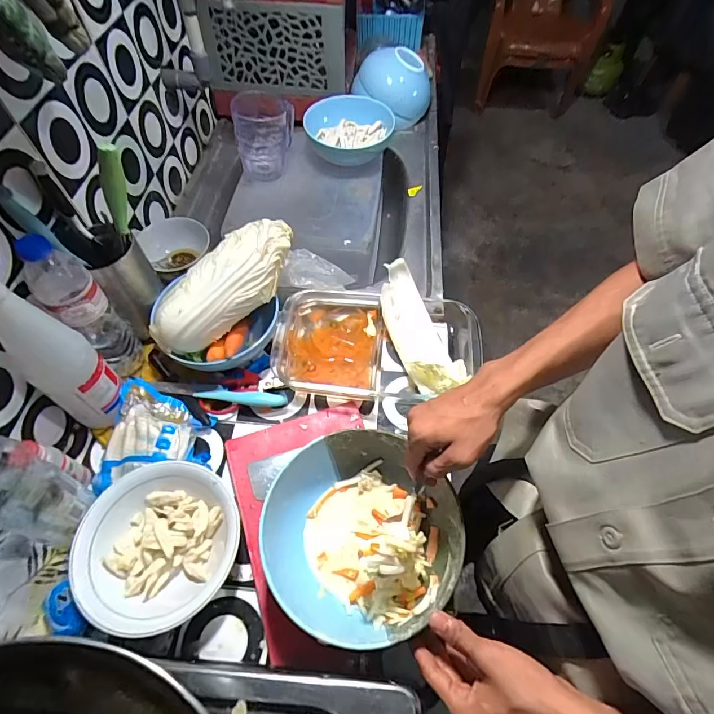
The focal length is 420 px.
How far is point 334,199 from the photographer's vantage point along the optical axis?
2.517 ft

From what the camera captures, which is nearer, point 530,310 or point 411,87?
point 411,87

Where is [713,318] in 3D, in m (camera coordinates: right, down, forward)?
(0.213, -0.023, 0.249)

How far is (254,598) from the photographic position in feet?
1.544

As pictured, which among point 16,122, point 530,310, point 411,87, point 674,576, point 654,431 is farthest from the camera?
point 530,310

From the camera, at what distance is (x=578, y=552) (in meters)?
0.314

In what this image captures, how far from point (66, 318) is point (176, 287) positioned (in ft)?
0.418

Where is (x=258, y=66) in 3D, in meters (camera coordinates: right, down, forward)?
(-0.182, -0.535, 0.768)

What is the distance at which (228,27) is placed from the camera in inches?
27.88

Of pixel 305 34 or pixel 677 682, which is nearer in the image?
pixel 677 682

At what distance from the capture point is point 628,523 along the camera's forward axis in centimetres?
28.6

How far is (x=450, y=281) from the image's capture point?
67.72 inches

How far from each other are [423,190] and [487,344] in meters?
0.856

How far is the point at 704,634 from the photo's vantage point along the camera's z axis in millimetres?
253

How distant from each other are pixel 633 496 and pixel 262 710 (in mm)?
325

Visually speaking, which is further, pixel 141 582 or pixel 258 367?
pixel 258 367

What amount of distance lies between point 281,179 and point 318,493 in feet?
1.835

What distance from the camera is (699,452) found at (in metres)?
0.253

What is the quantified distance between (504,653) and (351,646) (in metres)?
0.127

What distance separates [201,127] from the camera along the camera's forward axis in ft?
2.642

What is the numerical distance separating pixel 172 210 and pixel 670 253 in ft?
2.419

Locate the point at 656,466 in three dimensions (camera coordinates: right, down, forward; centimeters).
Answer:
(20.2, 7.4, 28.1)

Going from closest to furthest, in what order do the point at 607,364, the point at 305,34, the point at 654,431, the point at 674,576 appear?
the point at 674,576
the point at 654,431
the point at 607,364
the point at 305,34
